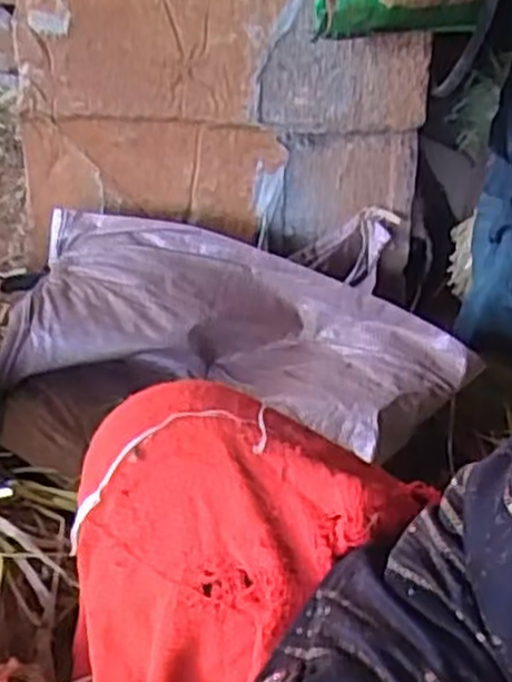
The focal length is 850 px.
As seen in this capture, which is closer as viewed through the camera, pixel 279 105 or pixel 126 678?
pixel 126 678

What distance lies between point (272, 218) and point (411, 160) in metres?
0.180

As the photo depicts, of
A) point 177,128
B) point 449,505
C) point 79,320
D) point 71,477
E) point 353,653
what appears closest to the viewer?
point 353,653

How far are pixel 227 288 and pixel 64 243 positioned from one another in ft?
0.572

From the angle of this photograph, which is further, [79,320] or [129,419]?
[79,320]

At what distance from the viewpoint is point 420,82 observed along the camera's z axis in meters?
0.958

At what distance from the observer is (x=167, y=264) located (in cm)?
89.8

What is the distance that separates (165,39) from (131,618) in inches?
25.36

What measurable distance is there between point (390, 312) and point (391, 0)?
0.298 meters

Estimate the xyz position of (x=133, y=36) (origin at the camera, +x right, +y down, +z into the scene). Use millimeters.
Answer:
(-123, -311, 912)

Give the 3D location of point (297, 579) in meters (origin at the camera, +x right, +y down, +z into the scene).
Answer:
(0.021, 0.120, 0.419)

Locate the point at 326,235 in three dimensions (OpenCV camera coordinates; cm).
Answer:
(8.8, -12.7, 104.0)

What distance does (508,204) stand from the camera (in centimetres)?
93.1

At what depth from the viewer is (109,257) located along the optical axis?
2.945 feet

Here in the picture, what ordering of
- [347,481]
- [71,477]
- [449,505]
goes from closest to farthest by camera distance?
[449,505]
[347,481]
[71,477]

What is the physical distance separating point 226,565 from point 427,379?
0.480 m

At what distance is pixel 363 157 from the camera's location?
3.311 ft

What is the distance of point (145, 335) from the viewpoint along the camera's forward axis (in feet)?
2.819

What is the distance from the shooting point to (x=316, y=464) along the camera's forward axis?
1.486 ft

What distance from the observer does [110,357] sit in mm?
862

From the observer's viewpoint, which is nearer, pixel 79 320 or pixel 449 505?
pixel 449 505

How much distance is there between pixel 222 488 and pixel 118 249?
0.501 m

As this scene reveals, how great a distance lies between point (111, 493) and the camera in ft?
1.523
